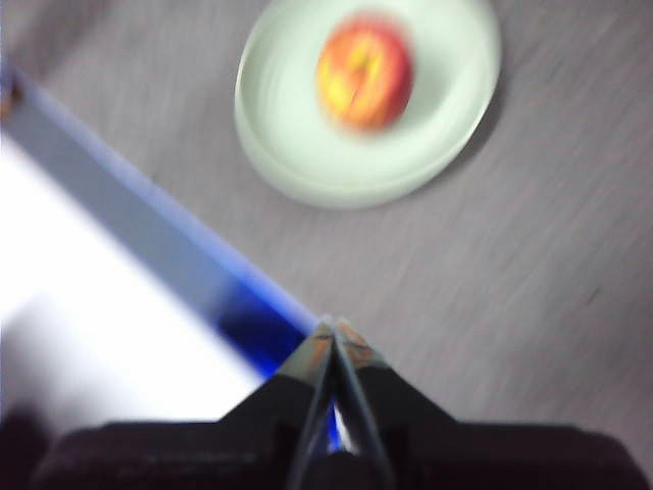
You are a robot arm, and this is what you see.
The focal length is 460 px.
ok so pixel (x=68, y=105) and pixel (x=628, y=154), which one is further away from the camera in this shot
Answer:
pixel (x=68, y=105)
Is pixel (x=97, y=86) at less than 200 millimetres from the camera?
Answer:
no
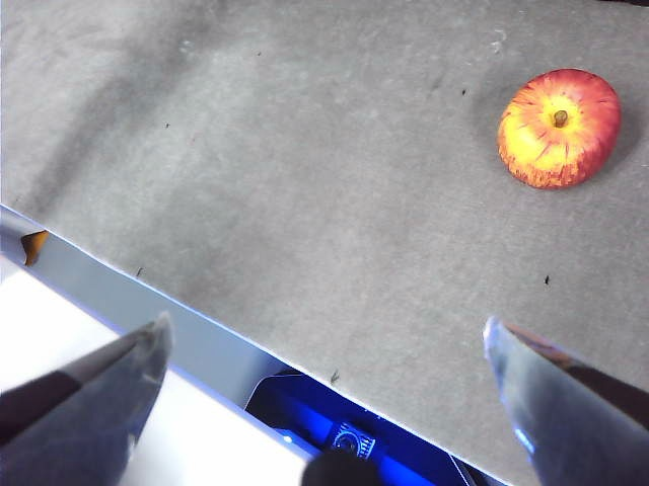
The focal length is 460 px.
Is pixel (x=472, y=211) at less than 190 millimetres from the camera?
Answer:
no
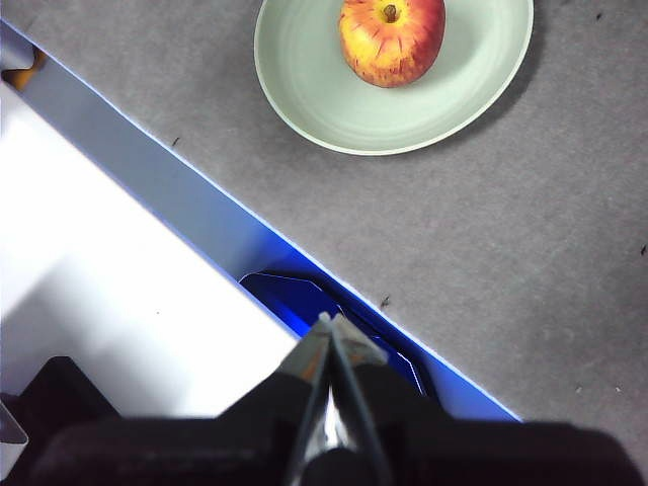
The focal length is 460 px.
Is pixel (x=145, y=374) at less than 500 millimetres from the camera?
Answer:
yes
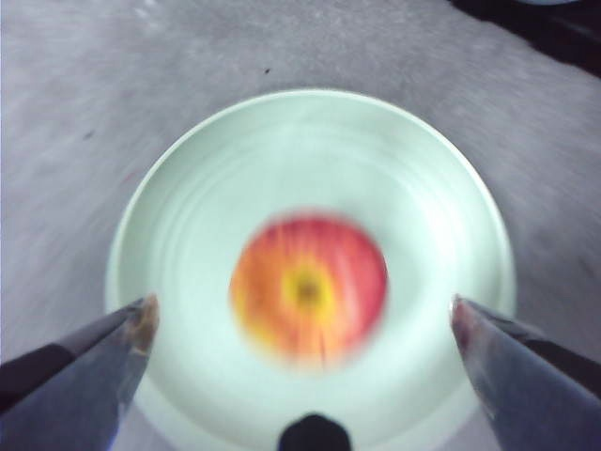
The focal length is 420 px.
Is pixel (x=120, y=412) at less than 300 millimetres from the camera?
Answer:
yes
